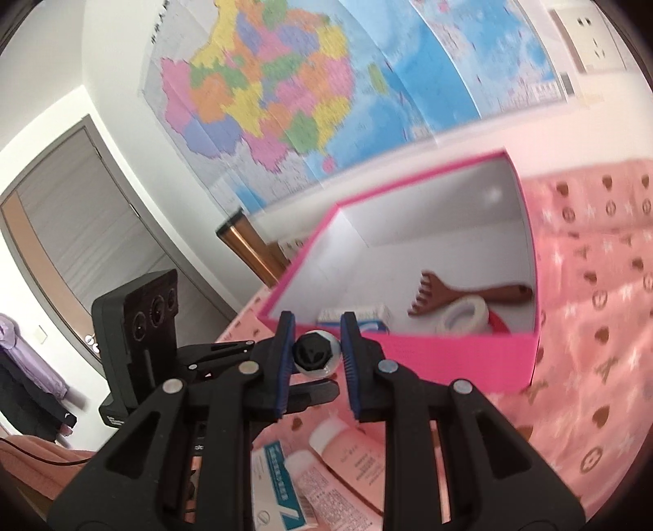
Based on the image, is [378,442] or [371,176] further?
[371,176]

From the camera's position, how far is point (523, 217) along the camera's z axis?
0.819ft

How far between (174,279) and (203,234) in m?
1.03

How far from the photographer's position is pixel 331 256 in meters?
0.40

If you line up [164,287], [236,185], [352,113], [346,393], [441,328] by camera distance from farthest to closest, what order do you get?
1. [236,185]
2. [352,113]
3. [346,393]
4. [441,328]
5. [164,287]

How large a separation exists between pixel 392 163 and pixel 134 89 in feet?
3.13

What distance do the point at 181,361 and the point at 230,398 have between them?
0.492 feet

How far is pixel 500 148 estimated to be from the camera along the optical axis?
0.24m

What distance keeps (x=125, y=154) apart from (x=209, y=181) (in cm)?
93.6

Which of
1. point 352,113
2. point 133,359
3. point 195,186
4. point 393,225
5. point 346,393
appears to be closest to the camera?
point 133,359

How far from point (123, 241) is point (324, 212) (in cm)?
129.0

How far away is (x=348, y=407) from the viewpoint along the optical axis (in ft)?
0.79

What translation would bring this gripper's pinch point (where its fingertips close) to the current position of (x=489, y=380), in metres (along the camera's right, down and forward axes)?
(0.131, 0.059, 0.012)

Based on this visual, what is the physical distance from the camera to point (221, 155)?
0.59 m

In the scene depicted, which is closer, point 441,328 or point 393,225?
point 441,328

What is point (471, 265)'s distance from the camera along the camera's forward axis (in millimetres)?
275

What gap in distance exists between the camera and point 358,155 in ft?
1.27

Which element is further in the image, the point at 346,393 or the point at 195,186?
the point at 195,186

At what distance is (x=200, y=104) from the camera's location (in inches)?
19.30

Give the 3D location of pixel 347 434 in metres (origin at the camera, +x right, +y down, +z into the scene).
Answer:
(0.028, 0.162, 0.185)

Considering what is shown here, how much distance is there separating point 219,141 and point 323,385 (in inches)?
23.91

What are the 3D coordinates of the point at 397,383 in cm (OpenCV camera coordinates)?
(2.5, 4.0, 6.8)

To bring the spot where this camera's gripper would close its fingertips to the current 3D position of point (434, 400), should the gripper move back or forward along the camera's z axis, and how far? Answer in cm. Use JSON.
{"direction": "back", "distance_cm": 6.8}

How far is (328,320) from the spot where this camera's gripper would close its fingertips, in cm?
21.5

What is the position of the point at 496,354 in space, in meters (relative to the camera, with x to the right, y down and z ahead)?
(0.108, 0.059, 0.114)

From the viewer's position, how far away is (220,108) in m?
0.47

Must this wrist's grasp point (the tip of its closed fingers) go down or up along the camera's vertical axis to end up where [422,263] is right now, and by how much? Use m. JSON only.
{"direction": "up", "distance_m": 0.026}
